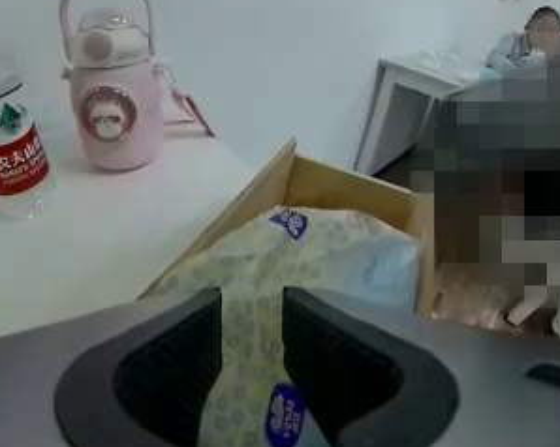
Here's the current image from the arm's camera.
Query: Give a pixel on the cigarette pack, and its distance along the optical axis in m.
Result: no cigarette pack in view
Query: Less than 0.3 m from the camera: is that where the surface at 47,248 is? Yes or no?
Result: yes
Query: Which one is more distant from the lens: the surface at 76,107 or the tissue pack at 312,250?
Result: the surface at 76,107
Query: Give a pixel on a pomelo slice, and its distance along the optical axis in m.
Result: not in the image
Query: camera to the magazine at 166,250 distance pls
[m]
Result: not in the image
